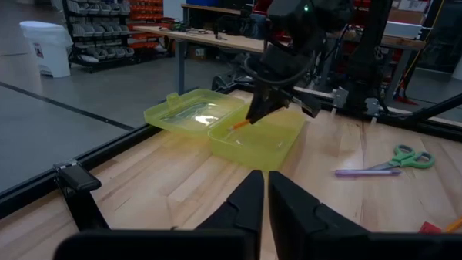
<question>After rotating the image 360 degrees, is the orange pencil at (458, 223) on the left or right of the purple pen at (340, 173)?</question>
<answer>right</answer>
<question>Which of the gripper's sides, left or right, faces away from the purple pen at (340, 173) from the wrist camera's view?</question>
<answer>left</answer>
